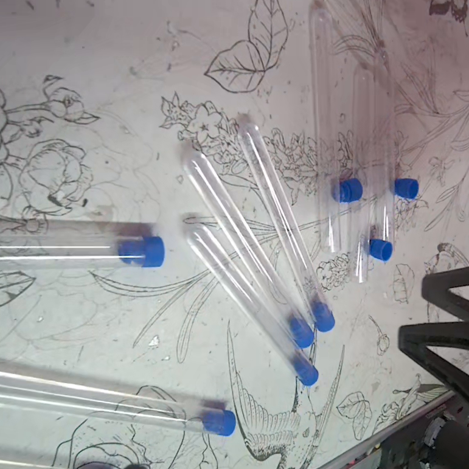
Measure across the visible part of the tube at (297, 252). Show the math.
True span: about 16.3 cm
Opposite edges: (241, 115), (329, 330)
Span in the image = sqrt((329 - 241)^2 + (330 - 115)^2) = 232 px
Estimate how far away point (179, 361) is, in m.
0.253
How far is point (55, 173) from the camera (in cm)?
18.7
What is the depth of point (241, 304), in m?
0.273
